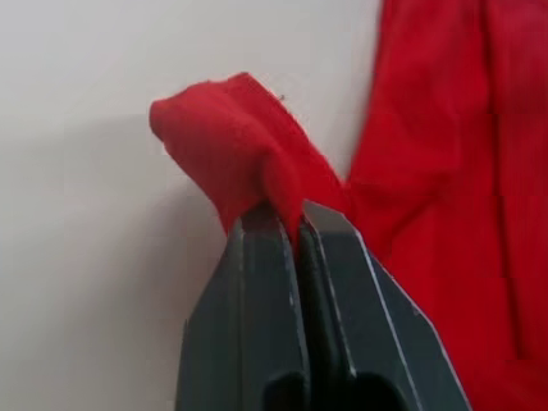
- pixel (409, 55) depth from viewpoint (cm): 22.3
- pixel (261, 211) z-depth (cm): 7.9
- estimated depth of pixel (531, 59) (cm): 26.6
- depth to pixel (359, 124) (cm): 18.6
- pixel (452, 129) distance to camera (cm): 20.4
- pixel (379, 136) distance from lens (cm): 18.8
- pixel (491, 243) distance from lens (cm): 18.4
